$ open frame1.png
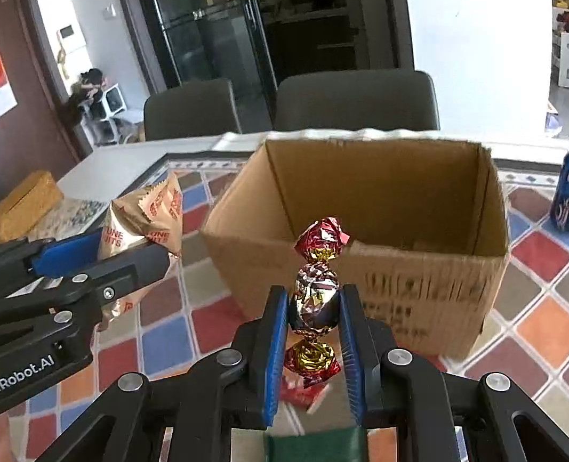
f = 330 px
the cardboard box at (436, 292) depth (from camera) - 8in
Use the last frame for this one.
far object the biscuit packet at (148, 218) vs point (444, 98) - point (444, 98)
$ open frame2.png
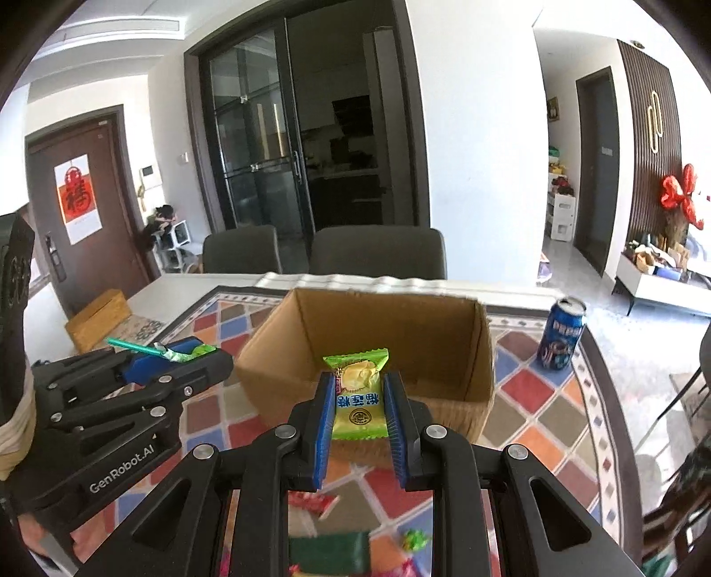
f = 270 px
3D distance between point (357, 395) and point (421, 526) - 9in
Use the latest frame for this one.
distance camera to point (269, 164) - 62in
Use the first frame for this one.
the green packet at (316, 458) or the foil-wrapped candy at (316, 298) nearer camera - the foil-wrapped candy
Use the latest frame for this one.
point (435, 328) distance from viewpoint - 12in
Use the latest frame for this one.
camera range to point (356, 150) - 127in
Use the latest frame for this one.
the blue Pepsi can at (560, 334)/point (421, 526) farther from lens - the blue Pepsi can at (560, 334)
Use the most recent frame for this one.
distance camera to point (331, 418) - 4in
